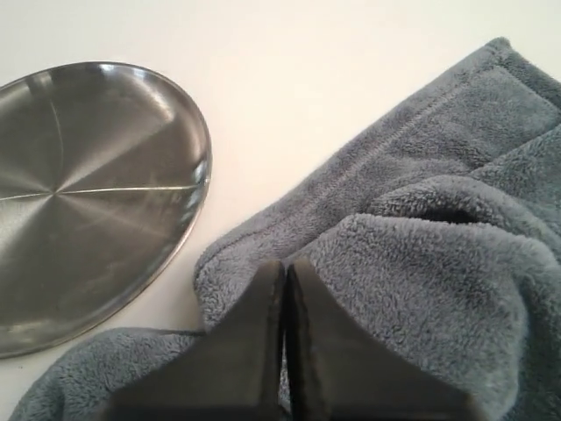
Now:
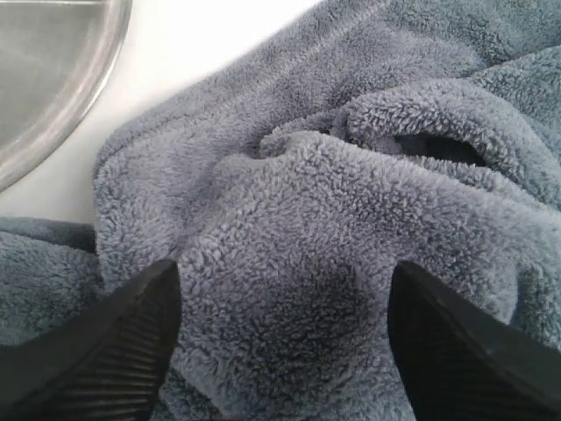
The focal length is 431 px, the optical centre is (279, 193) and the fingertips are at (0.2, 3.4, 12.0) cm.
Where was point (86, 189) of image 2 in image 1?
[182, 302]
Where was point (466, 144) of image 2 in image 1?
[462, 211]
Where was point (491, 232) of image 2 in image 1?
[483, 250]
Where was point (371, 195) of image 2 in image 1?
[395, 241]
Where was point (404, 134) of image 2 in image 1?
[416, 214]
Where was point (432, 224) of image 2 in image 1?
[442, 253]
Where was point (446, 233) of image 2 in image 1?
[453, 257]
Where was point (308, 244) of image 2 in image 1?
[358, 283]
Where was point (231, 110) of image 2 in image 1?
[287, 226]
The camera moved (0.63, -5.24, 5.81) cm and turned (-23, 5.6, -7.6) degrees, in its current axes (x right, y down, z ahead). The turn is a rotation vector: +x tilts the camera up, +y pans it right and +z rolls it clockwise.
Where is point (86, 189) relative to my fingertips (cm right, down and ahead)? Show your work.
Same point in image 1: (182, 302)
Lens distortion: small
Corrected for the turn = (182, 302) rotated by (23, -5.6, 7.6) degrees = (136, 110)
Disparity in y = 110 − 189 = -79 px
Pixels from centre = 110 − 193 = -83 px
Depth = (focal length × move down − pixels from centre × move ahead) / disparity = (431 × (-5.24) − (-83) × 5.81) / (-79) = (-2258.44 − (-482.23)) / (-79) = -1776.21 / (-79) = 22.5 cm
Right of the camera = (x − centre x) × depth / focal length = (86 − 279) × 22.5 / 431 = -10.1 cm
Down from the camera = (y − centre y) × depth / focal length = (189 − 193) × 22.5 / 431 = -0.2 cm
Offset = (right, down, depth) − fingertips = (-10.1, -0.2, 22.5) − (0.2, 3.4, 12.0) = (-10.3, -3.6, 10.5) cm
If I closed now, would that point be between the fingertips? no
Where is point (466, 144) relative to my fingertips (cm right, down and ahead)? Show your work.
Same point in image 1: (462, 211)
Lens distortion: small
Corrected for the turn = (462, 211) rotated by (23, -5.6, 7.6) degrees = (430, 57)
Disparity in y = 57 − 144 = -87 px
Pixels from centre = 57 − 193 = -136 px
Depth = (focal length × move down − pixels from centre × move ahead) / disparity = (431 × (-5.24) − (-136) × 5.81) / (-87) = (-2258.44 − (-790.16)) / (-87) = -1468.28 / (-87) = 16.9 cm
Right of the camera = (x − centre x) × depth / focal length = (466 − 279) × 16.9 / 431 = 7.3 cm
Down from the camera = (y − centre y) × depth / focal length = (144 − 193) × 16.9 / 431 = -1.9 cm
Offset = (right, down, depth) − fingertips = (7.3, -1.9, 16.9) − (0.2, 3.4, 12.0) = (7.1, -5.3, 4.9) cm
If I closed now, would that point be between the fingertips? no
